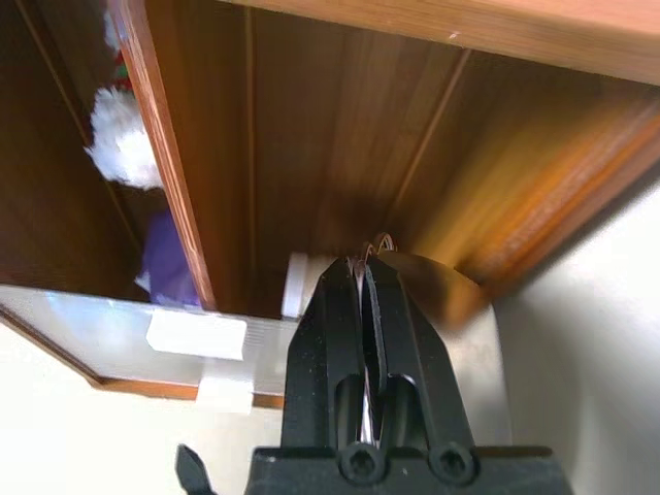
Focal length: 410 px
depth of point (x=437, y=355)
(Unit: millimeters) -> 75 mm or so.
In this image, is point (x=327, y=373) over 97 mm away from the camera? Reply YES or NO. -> NO
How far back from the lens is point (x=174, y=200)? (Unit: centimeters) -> It's about 21.8 cm away.
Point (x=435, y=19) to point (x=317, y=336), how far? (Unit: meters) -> ~0.094 m
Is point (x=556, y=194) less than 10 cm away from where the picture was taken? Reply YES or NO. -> NO
